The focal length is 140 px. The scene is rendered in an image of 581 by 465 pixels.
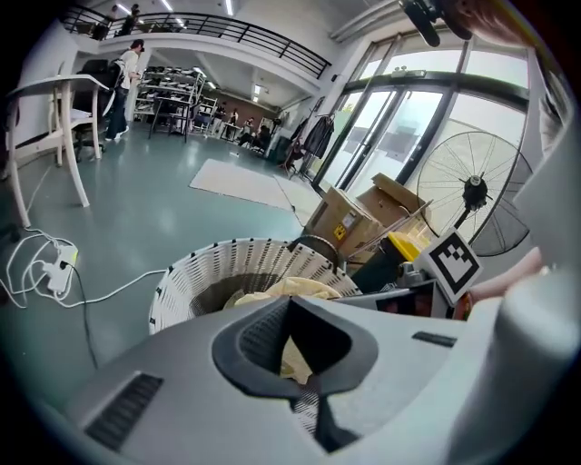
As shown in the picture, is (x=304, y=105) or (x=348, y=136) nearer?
(x=348, y=136)

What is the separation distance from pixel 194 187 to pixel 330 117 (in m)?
2.541

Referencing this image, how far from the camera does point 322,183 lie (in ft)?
8.904

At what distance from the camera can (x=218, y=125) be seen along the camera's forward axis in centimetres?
512.4

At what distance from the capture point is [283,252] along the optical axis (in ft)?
1.165

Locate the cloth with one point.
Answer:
[273, 293]

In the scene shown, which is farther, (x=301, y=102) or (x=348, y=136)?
(x=301, y=102)

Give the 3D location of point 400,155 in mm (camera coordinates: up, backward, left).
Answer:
(927, -1319, -1416)

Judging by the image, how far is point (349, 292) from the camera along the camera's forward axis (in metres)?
0.301

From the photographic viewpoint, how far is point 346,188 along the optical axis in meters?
2.067

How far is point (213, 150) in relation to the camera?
7.225ft

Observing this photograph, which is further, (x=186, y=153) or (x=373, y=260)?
(x=186, y=153)

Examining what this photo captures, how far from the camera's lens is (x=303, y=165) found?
343.1 centimetres

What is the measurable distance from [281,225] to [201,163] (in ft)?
4.456

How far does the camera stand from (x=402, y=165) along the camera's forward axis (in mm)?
1301

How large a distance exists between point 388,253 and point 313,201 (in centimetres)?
169.4

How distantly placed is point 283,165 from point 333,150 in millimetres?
1100

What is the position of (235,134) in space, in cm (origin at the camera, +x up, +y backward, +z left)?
(439.9, -543.2, 243.4)

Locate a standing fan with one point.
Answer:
(467, 195)
